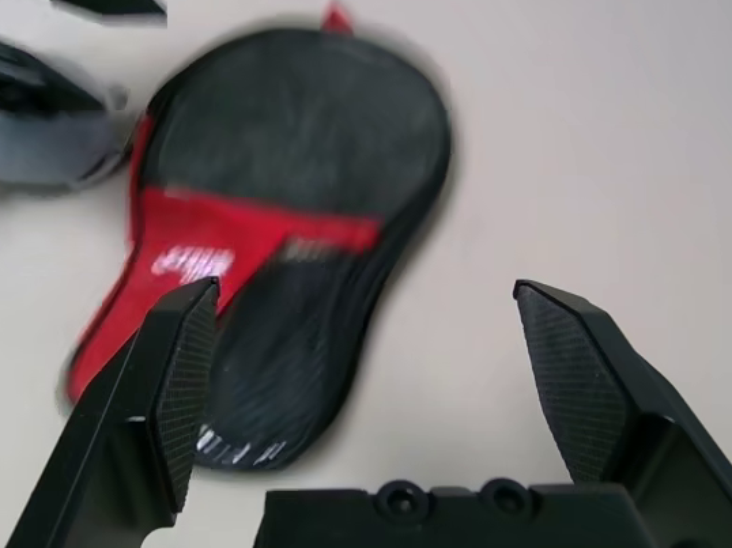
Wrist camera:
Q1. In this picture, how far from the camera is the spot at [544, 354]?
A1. About 12.1 cm.

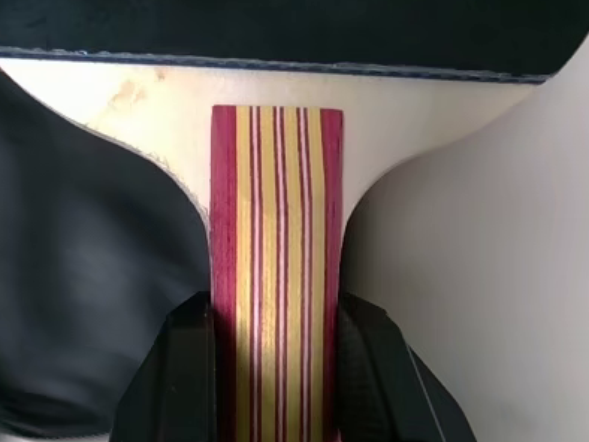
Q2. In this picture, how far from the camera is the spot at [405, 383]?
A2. About 9.9 cm.

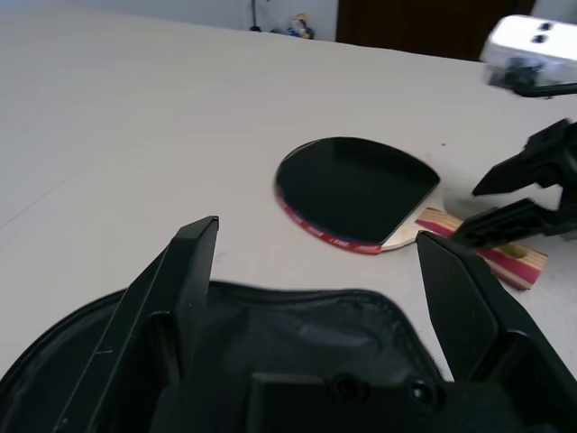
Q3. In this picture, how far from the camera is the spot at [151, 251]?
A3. About 29.5 cm.

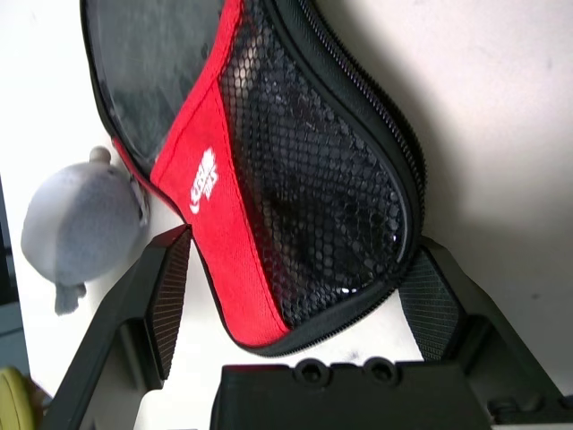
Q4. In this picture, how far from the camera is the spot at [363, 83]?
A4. About 11.3 cm.

